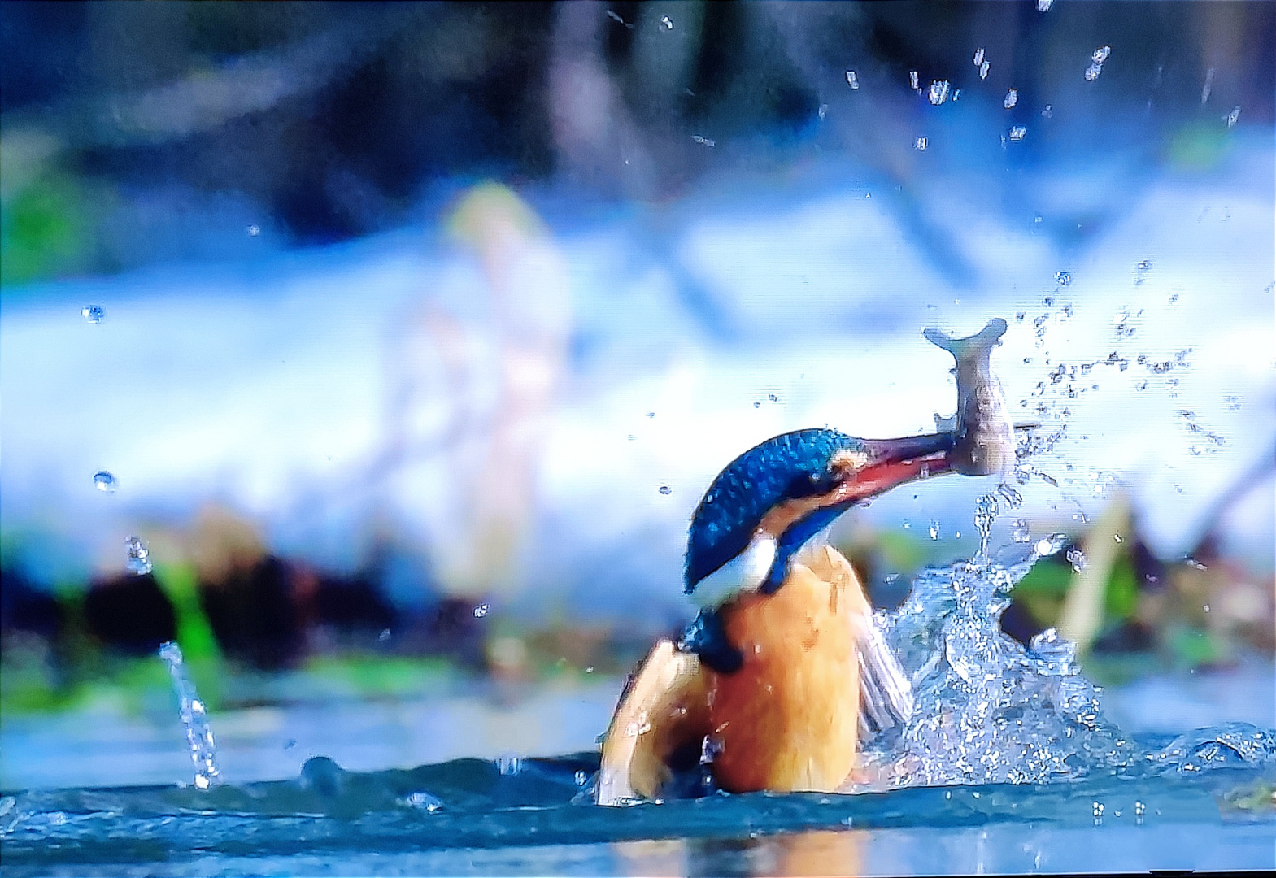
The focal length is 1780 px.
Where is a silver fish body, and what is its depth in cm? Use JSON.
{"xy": [979, 403], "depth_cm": 35.6}
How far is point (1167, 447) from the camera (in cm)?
35.9
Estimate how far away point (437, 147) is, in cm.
35.8
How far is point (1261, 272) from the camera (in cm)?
36.0
